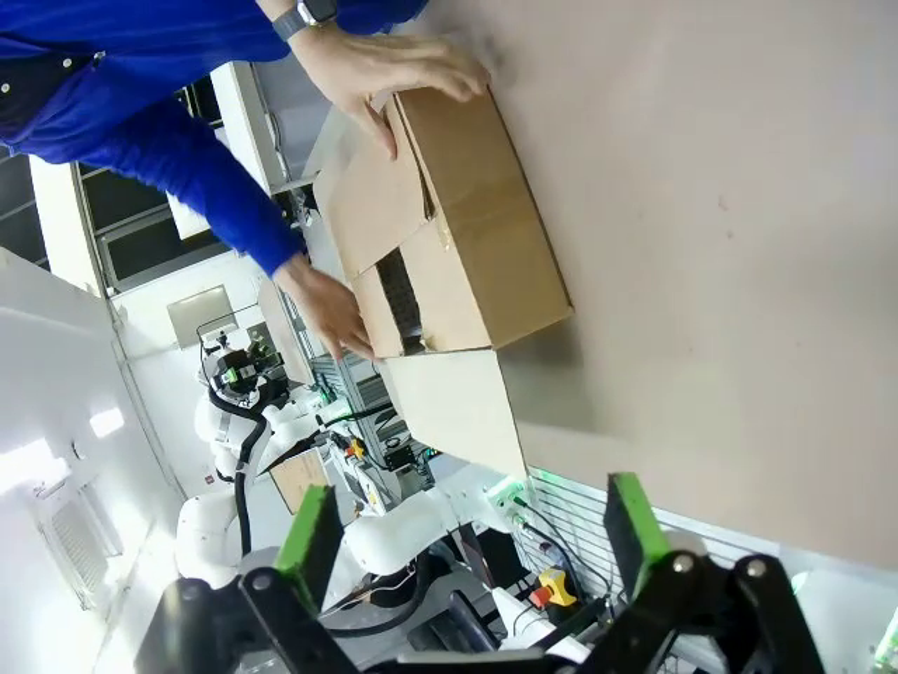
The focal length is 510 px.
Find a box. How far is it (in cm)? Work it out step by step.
Position in the image: (446, 259)
Opposite edges: (391, 100), (478, 347)
Size in pixels = sqrt((478 - 391)^2 + (347 - 100)^2) = 262 px
Physical size: about 24.3 cm
Depth = focal length * physical size / size in pixels = 510 * 24.3 / 262 = 47.3 cm
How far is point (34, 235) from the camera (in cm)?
456.1
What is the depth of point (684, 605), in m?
0.085
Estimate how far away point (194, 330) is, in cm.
545.2
